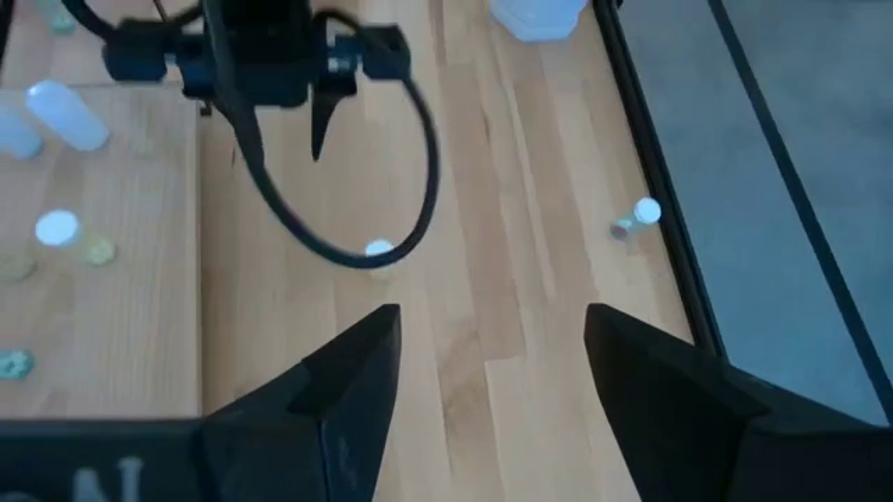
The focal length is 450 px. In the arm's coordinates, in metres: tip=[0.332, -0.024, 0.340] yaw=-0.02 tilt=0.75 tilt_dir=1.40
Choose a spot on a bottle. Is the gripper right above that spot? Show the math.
Bottle: at (53, 102)
Going straight down, the gripper lands at: (401, 402)
Gap right in the image ≈ -0.300 m
Gap up in the image ≈ 0.220 m
Image right, in the arm's axes = (cos(yaw), sin(yaw)) = (cos(-0.02), sin(-0.02)) = (1.000, -0.020)
Image up, in the arm's axes = (-sin(yaw), cos(yaw)) = (0.020, 1.000)
Move = gap right × image right + gap up × image up = -0.300 × (1.000, -0.020) + 0.220 × (0.020, 1.000) = (-0.296, 0.226) m
New position = tip + move = (0.332, -0.024) + (-0.296, 0.226) = (0.036, 0.202) m
Distance to move = √((-0.296)² + 0.226²) = 0.372 m
Lined up (within 0.02 m)? 0.372 ≥ 0.02, so no
